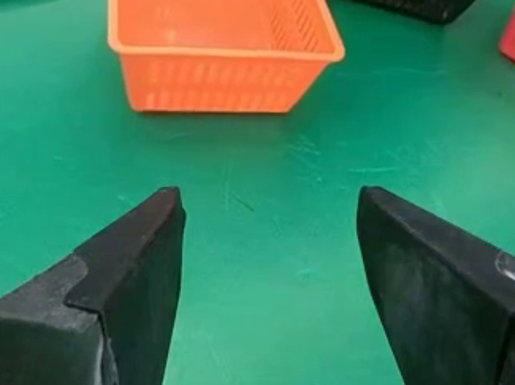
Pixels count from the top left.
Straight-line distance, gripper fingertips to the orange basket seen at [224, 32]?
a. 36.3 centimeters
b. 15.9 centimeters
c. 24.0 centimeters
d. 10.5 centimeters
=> c
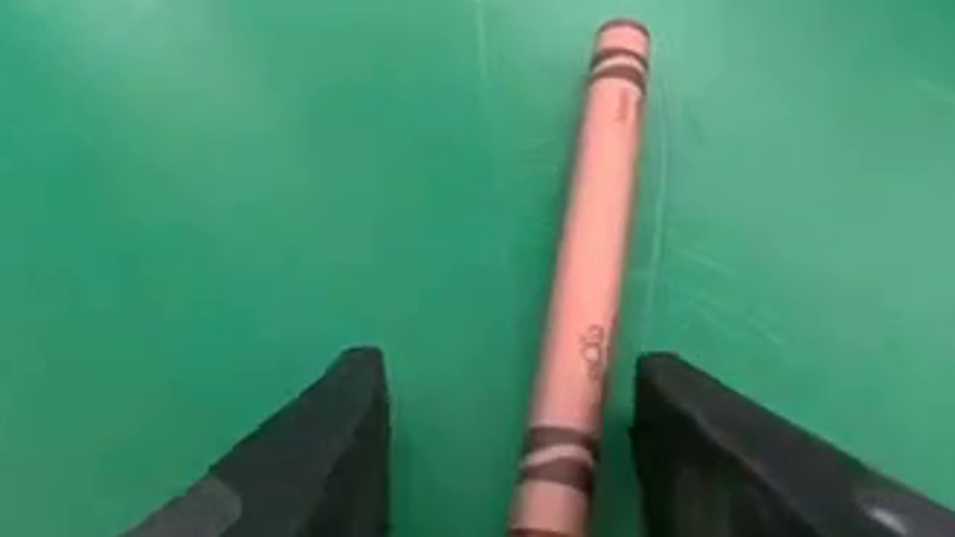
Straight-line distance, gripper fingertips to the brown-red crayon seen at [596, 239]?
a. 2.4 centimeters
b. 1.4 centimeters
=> a
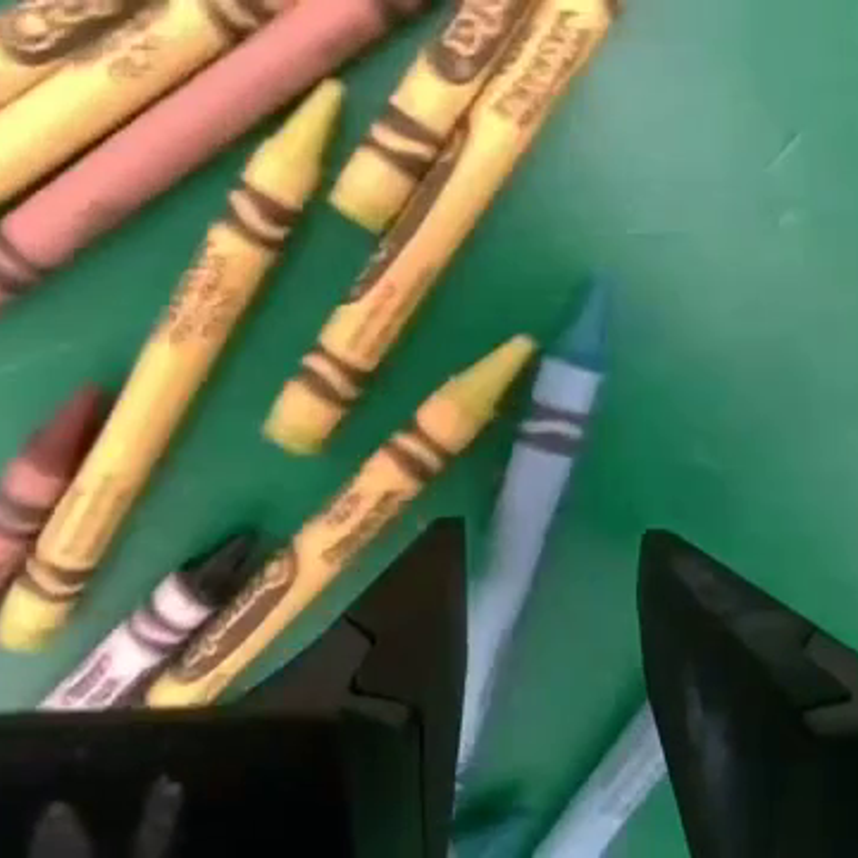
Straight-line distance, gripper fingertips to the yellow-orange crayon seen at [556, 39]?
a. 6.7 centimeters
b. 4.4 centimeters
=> a
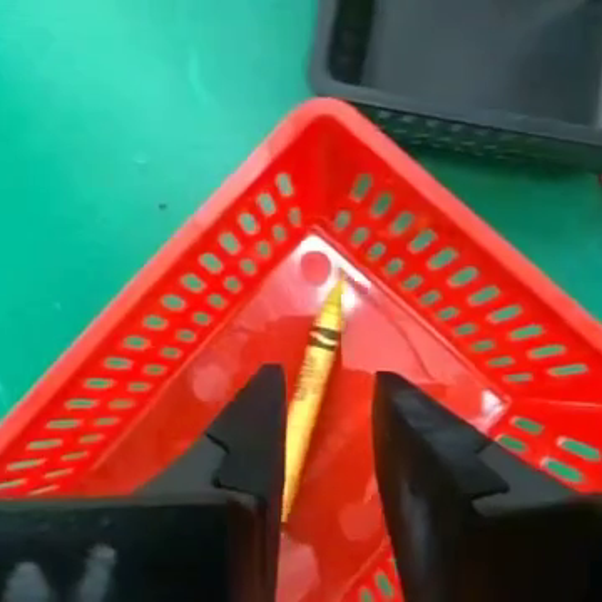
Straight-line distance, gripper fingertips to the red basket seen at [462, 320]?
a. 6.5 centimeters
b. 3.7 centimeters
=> a
